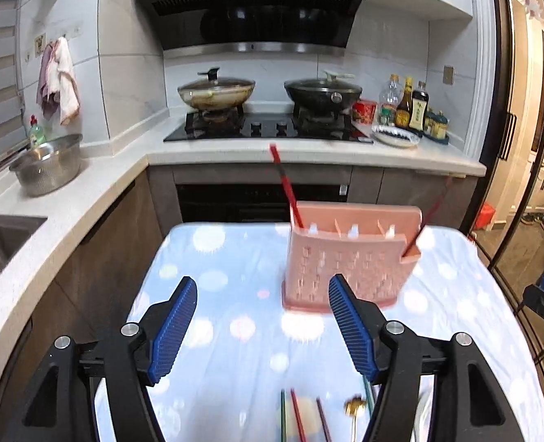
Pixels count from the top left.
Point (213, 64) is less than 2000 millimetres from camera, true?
yep
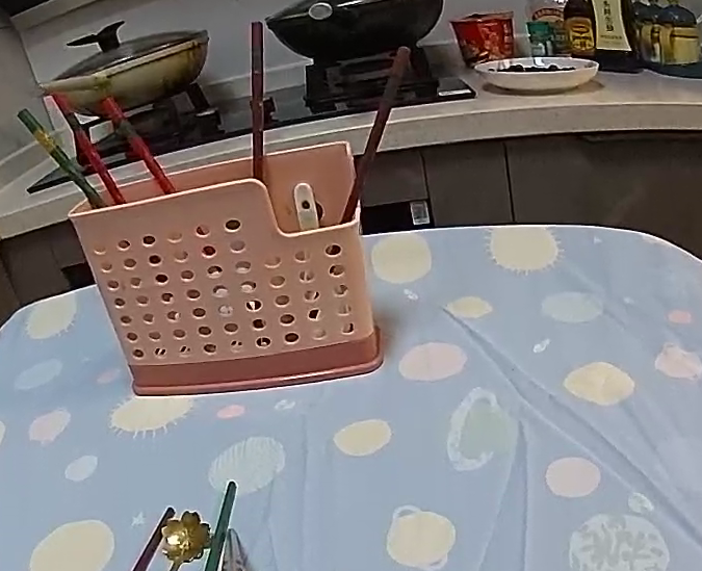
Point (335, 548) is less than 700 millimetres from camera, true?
yep
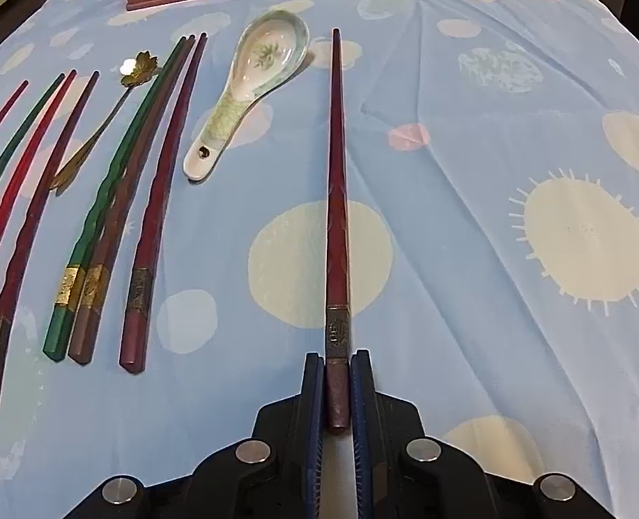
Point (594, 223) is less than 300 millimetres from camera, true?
yep
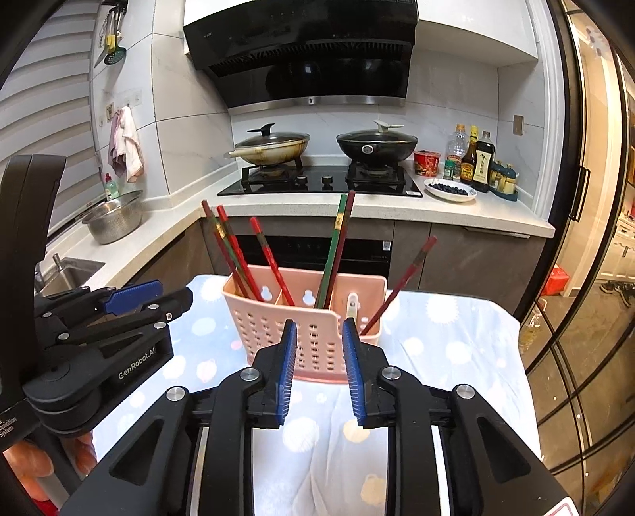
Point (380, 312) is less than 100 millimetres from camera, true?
nope
